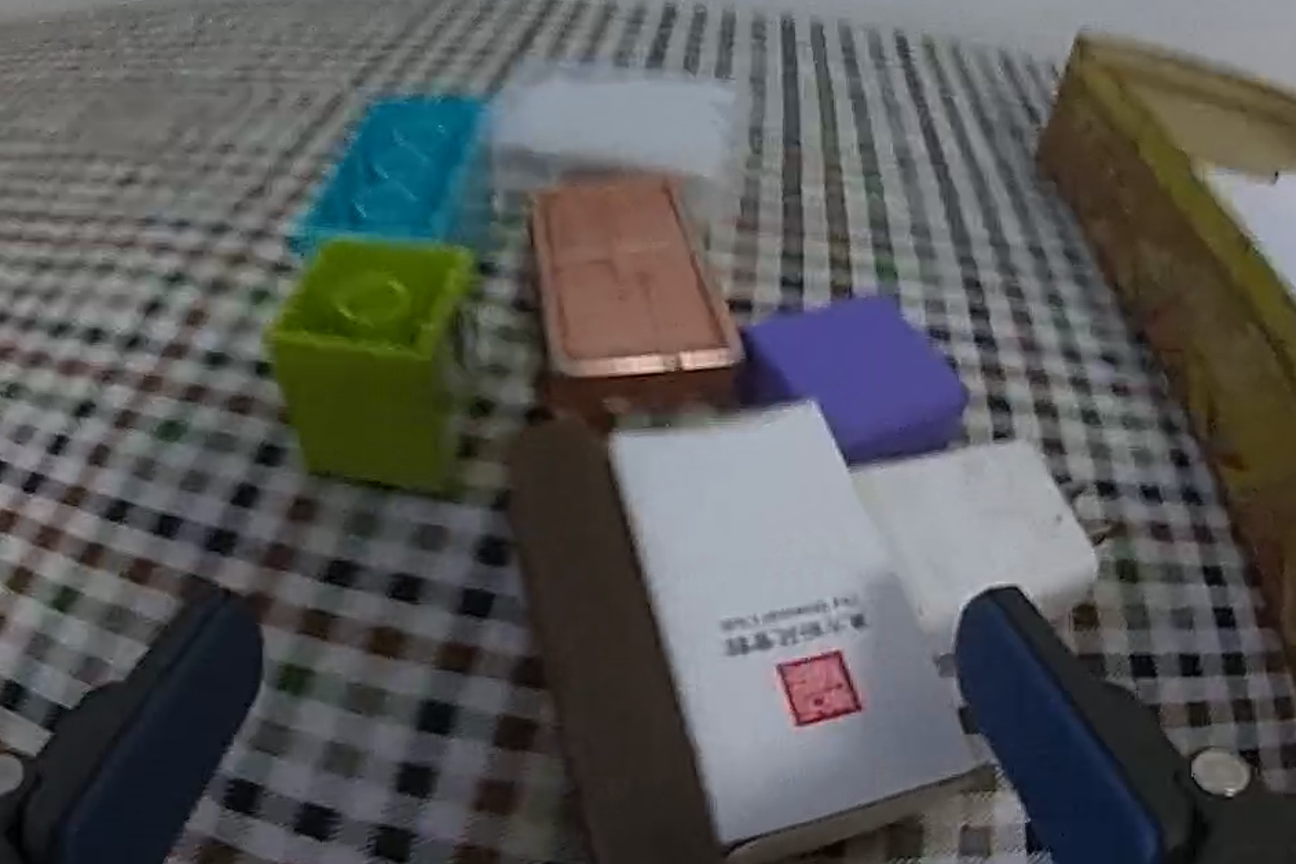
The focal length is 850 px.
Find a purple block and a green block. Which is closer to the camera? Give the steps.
Purple block: pixel (886, 391), depth ~ 16.9 cm
Green block: pixel (366, 361), depth ~ 14.0 cm
Depths: 14.0 < 16.9
Closer: green block
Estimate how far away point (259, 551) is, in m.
0.154
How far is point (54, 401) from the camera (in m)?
0.177
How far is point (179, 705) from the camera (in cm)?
7.9
